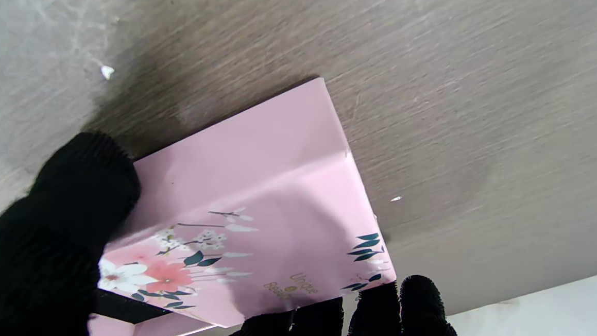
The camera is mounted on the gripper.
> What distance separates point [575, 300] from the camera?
30.6 cm
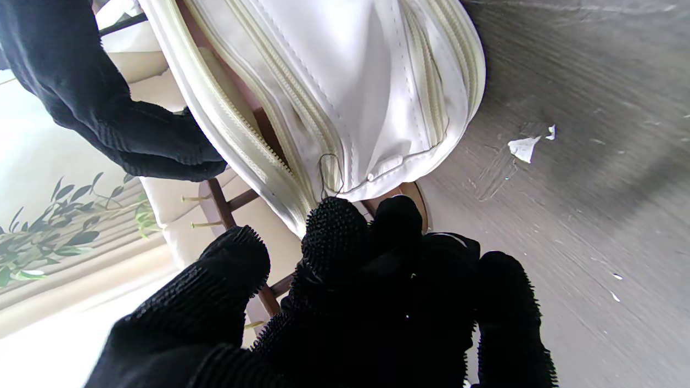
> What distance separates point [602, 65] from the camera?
9.2 cm
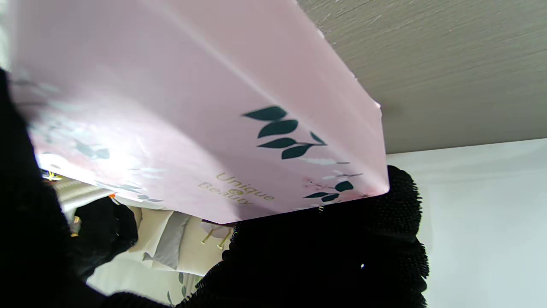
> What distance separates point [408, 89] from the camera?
24.8 cm
